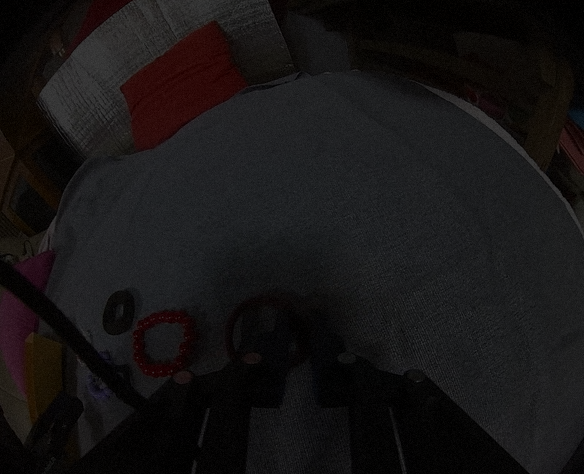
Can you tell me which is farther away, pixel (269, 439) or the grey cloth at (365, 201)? The grey cloth at (365, 201)
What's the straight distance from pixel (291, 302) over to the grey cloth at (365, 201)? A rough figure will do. 9 cm
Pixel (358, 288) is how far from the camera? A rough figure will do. 12 cm
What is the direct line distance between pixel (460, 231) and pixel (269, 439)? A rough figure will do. 17 cm
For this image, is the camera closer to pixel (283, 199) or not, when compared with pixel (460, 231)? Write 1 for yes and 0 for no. 0
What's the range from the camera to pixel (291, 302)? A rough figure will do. 13 cm
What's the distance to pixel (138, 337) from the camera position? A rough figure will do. 14 cm
